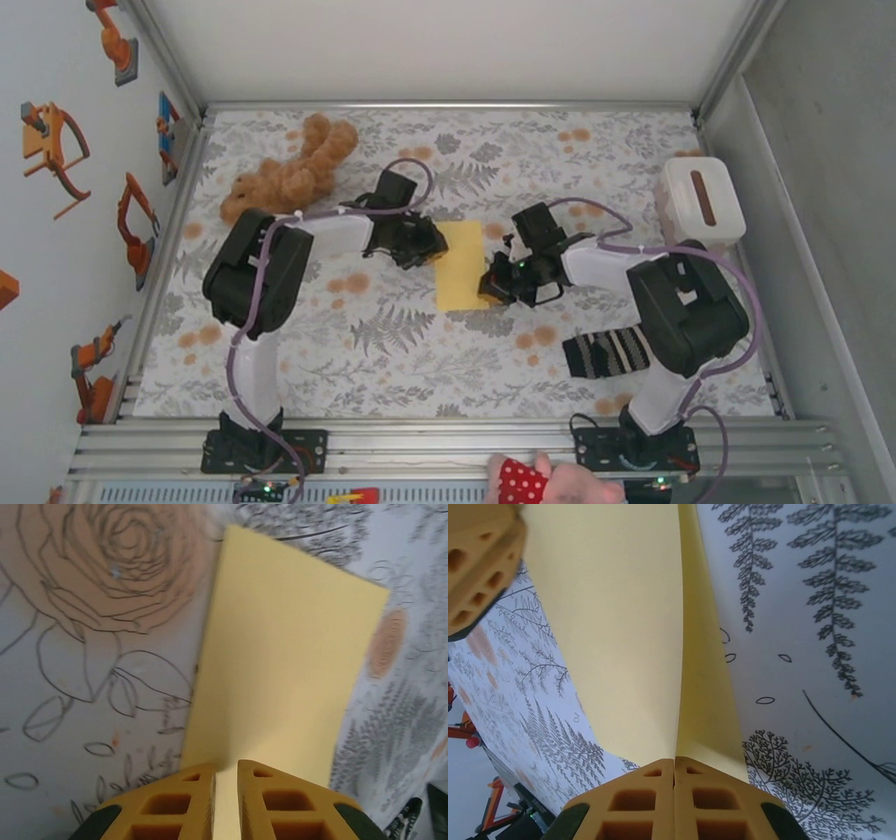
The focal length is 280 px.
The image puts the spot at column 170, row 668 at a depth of 71 mm.
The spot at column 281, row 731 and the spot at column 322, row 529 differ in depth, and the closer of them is the spot at column 322, row 529.
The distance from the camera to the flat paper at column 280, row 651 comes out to 94 mm.
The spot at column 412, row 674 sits 196 mm from the camera.
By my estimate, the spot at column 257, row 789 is 71 mm from the camera.
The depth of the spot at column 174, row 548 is 61 mm.
